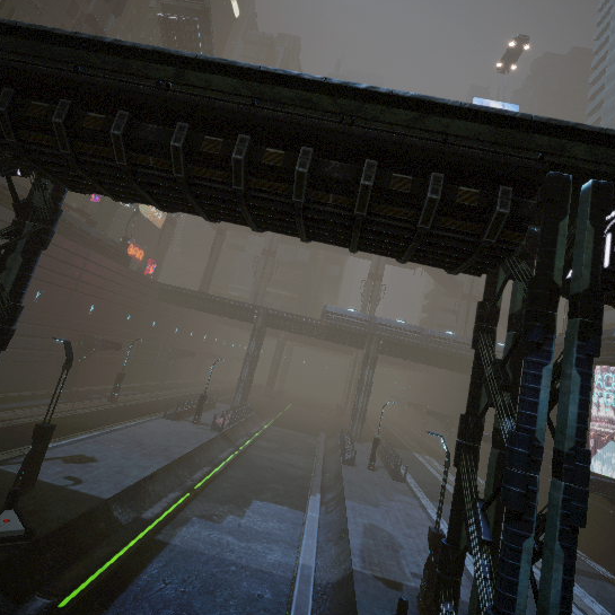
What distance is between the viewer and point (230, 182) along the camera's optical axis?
7.72 meters

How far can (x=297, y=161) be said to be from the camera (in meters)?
7.18

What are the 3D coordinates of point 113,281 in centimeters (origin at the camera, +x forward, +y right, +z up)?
(3526, -1856, 260)

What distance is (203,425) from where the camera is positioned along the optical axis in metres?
31.1

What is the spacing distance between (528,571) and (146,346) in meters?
44.5

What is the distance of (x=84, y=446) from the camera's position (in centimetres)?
2018

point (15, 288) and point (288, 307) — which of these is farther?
point (288, 307)

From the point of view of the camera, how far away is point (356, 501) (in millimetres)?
21460

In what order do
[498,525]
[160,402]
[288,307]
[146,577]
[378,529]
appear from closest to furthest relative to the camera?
[498,525] < [146,577] < [378,529] < [160,402] < [288,307]

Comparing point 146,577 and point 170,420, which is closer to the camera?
point 146,577

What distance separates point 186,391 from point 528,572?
46.5m

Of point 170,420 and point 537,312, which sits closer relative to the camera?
point 537,312

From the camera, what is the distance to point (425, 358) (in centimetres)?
4102

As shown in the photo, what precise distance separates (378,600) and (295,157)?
14093mm

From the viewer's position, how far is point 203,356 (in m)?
62.1

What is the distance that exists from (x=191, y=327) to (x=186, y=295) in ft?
47.2

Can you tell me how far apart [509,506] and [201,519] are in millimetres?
15406

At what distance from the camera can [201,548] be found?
15.1 m

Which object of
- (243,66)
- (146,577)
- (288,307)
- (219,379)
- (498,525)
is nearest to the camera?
(243,66)

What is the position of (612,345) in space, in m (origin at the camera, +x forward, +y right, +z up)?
(22.84, 19.79, -2.44)

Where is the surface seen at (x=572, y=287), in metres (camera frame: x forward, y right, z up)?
(7.13, 5.39, 0.43)

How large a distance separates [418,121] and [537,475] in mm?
6979

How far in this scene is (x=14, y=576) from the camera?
10.6 metres
